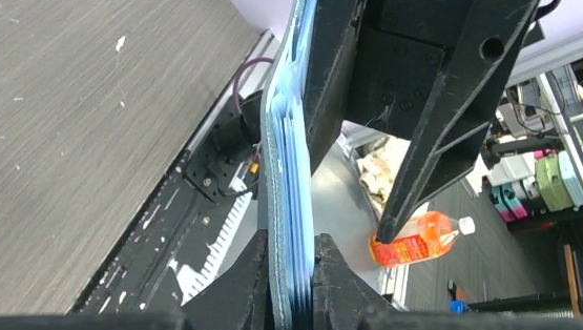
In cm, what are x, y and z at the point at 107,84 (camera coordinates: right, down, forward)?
(-22.9, -10.0, 57.0)

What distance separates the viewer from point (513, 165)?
454.2 centimetres

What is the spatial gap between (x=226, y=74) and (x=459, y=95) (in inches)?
24.78

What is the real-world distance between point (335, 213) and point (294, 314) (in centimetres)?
78.6

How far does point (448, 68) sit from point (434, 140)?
28mm

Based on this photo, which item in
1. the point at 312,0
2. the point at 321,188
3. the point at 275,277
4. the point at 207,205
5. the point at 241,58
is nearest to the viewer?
the point at 275,277

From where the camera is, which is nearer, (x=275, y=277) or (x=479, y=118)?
(x=275, y=277)

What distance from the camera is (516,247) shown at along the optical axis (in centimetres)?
501.3

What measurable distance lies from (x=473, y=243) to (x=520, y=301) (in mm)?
789

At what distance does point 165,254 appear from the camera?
0.554m

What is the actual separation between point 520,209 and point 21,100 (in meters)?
5.036

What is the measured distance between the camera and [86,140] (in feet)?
1.721

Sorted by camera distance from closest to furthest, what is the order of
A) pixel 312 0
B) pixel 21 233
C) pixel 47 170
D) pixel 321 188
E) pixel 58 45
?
pixel 312 0, pixel 21 233, pixel 47 170, pixel 58 45, pixel 321 188

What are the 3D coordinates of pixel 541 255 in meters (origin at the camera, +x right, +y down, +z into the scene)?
(3.198, 1.162, 5.688)

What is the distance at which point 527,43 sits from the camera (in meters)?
0.748

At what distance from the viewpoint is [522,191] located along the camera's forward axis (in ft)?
15.180

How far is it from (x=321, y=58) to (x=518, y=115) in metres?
0.939

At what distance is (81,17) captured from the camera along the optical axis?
0.574 metres

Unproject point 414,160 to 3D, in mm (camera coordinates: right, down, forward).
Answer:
(44, -2, 163)

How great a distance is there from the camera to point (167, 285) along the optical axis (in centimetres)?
54.1

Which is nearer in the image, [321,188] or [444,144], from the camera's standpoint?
[444,144]

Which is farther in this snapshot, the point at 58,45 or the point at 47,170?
the point at 58,45

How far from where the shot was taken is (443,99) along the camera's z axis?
167 millimetres
